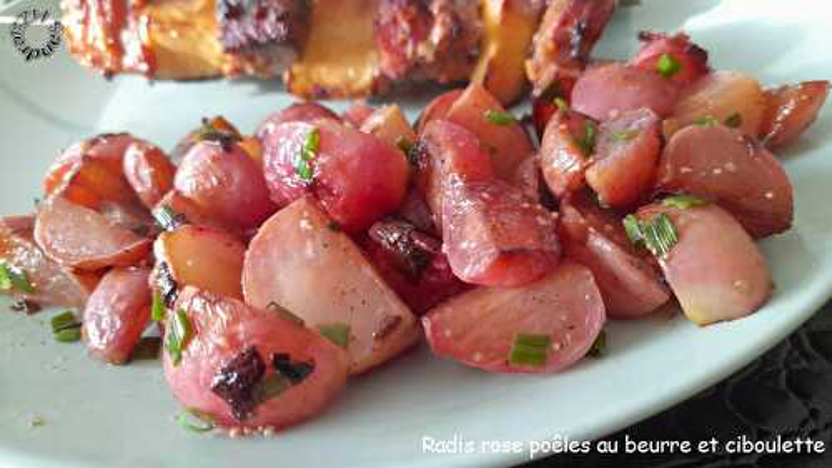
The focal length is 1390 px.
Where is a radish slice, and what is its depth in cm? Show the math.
Pixel: (521, 313)
Edges: (428, 338), (603, 307)
Apparent span = √((603 − 428)² + (338 − 307)²) = 178 px
Actual span ≈ 2.6 cm
Depth = focal length × actual span ÷ apparent span = 1390 × 2.6 ÷ 178 = 20.3 cm
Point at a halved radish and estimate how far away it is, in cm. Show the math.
Pixel: (255, 375)
Edges: (165, 337), (340, 392)
Apparent span = √((340 − 165)² + (392 − 337)²) = 183 px
Actual span ≈ 2.7 cm
Depth = focal length × actual span ÷ apparent span = 1390 × 2.7 ÷ 183 = 20.5 cm
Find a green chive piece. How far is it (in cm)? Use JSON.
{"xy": [178, 335], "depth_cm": 20.6}
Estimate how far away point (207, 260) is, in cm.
22.3
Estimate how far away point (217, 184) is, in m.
0.239
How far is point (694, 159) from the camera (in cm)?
21.5
